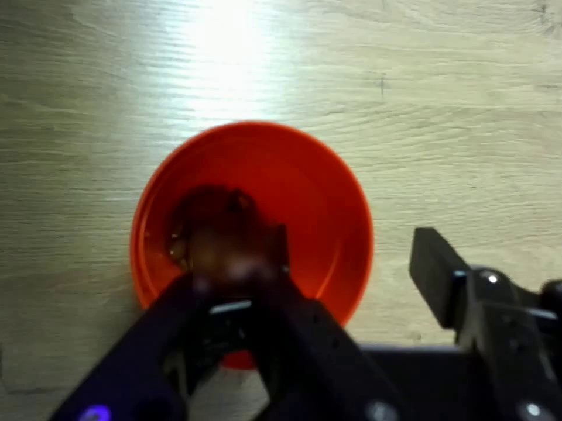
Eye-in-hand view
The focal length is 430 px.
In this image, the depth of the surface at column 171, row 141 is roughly 0.26 meters.
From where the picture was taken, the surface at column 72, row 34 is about 0.25 meters away.
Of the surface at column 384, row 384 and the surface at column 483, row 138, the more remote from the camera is the surface at column 483, row 138.
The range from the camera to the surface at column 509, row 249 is 0.33 meters.
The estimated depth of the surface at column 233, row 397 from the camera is 0.27 meters.
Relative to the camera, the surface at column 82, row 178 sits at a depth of 0.25 meters.
